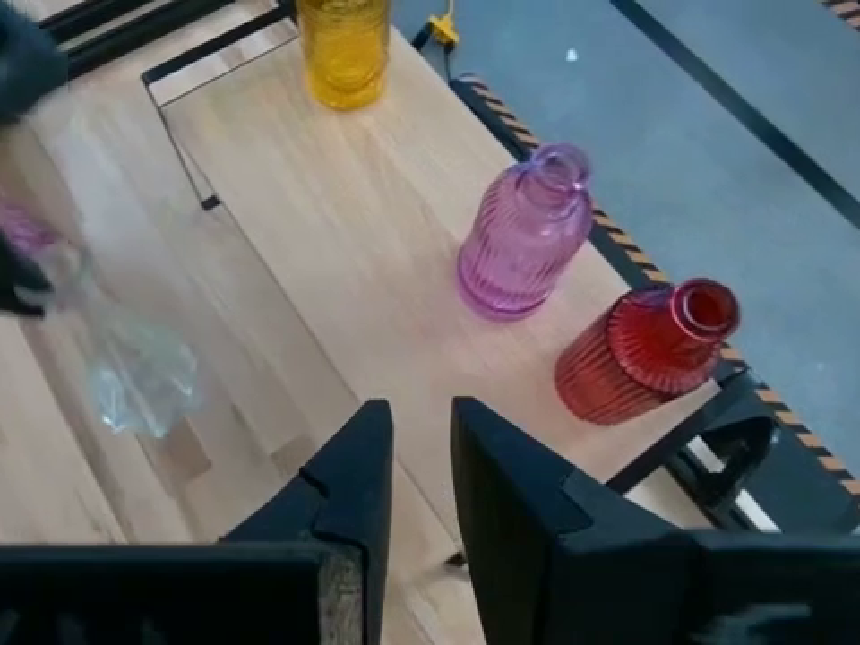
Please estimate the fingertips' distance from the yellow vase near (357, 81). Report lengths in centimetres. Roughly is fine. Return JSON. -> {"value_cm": 36}
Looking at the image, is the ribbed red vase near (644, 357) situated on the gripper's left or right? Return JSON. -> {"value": "right"}
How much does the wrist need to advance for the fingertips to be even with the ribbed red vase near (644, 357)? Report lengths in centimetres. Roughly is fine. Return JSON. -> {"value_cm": 16}
